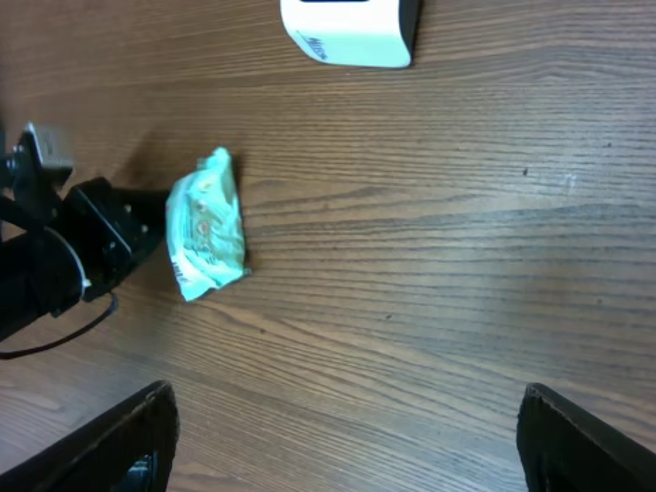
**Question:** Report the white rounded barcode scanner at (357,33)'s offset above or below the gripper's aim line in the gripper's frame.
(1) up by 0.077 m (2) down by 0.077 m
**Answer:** (1)

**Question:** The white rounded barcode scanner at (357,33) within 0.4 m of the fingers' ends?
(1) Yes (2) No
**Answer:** (1)

